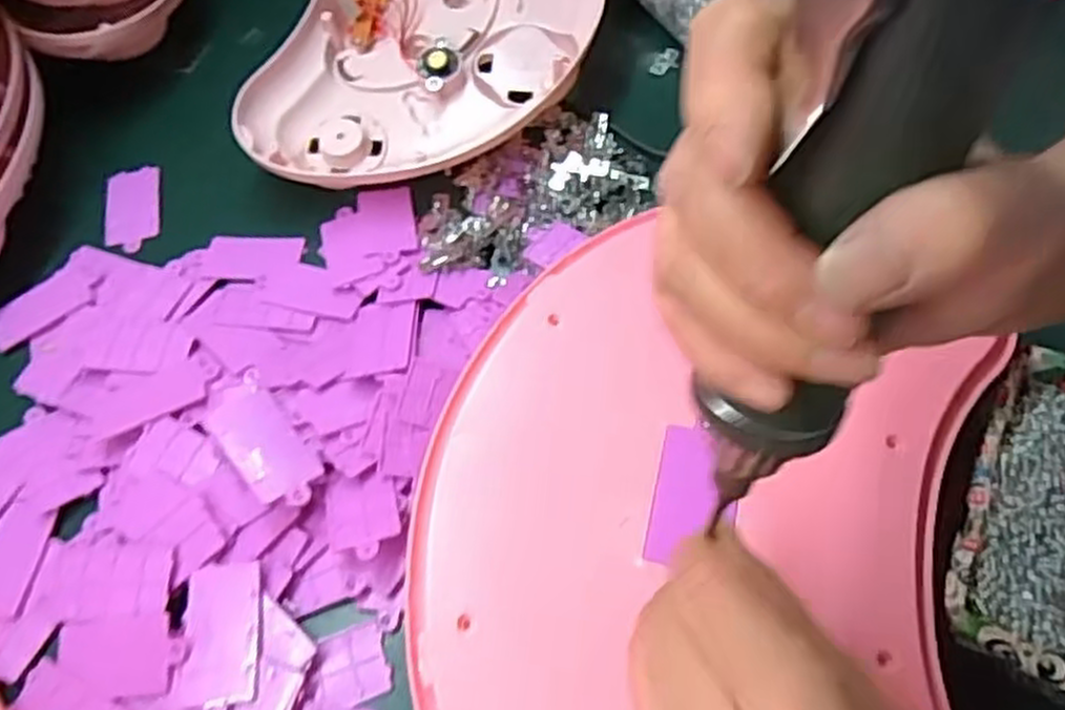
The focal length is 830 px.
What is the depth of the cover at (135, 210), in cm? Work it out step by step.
Edge pixels: (132, 170), (132, 254)
Actual size ≈ 5.5 cm
Size in pixels = 254 − 170 = 84 px
Distance from the camera = focal length × actual size / size in pixels = 830 × 5.5 / 84 = 54.3 cm
